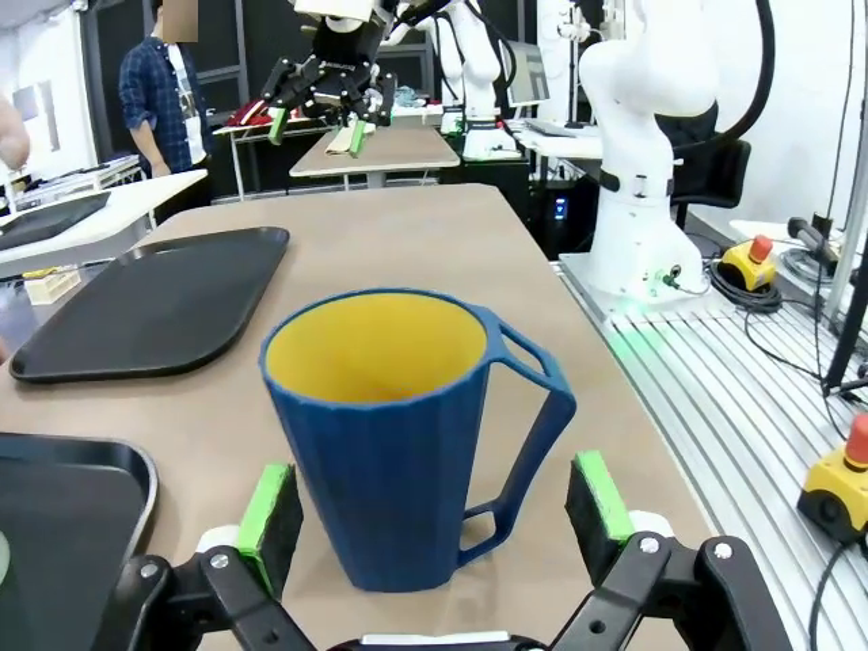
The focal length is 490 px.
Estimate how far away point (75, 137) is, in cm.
383.4
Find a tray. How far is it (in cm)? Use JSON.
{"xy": [170, 305], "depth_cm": 46.2}
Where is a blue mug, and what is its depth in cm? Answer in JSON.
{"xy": [375, 373], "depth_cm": 19.4}
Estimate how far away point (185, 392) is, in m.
0.334
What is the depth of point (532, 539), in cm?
22.1
